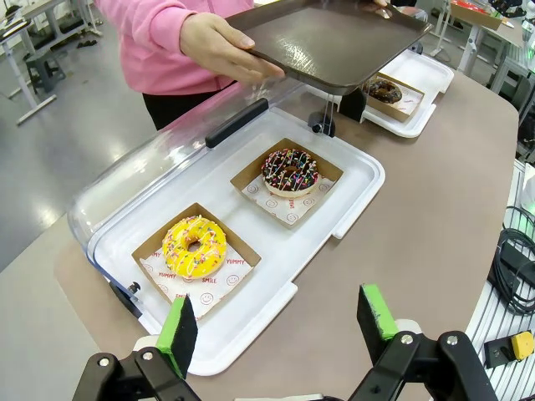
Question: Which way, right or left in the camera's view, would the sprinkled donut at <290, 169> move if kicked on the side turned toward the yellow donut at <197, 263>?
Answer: Right.

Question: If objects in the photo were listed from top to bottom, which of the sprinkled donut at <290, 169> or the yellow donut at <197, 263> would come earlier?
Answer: The sprinkled donut.

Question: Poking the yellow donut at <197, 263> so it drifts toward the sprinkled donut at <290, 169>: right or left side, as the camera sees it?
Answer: Left.

